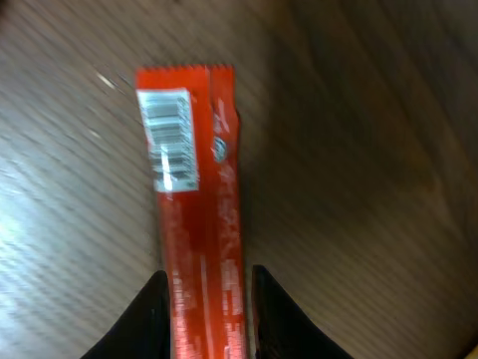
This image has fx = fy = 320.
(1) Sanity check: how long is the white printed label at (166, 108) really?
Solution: approx. 0.031 m
